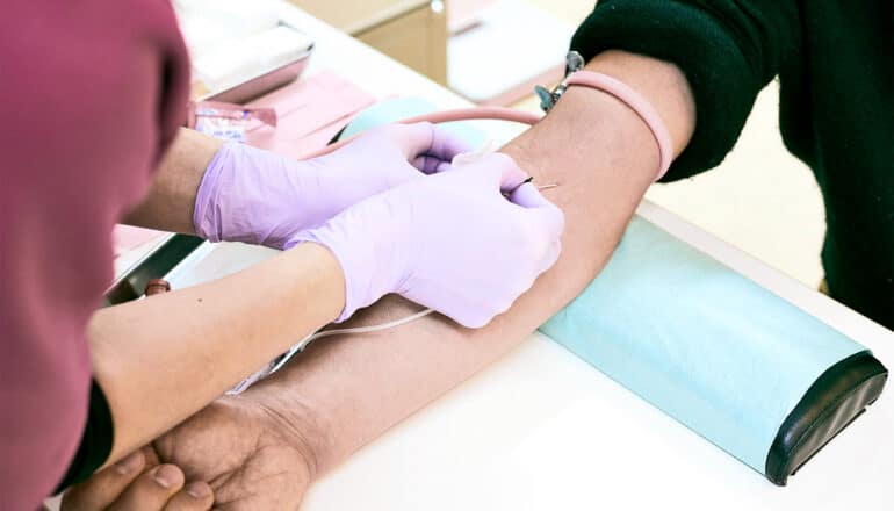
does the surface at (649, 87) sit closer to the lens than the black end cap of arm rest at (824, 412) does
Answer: No
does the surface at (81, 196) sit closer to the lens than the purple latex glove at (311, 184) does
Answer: Yes
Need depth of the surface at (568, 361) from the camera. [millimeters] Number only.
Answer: 815
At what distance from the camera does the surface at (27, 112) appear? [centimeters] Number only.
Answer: 46.9
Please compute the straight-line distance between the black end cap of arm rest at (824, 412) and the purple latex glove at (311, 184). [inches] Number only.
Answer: 14.3
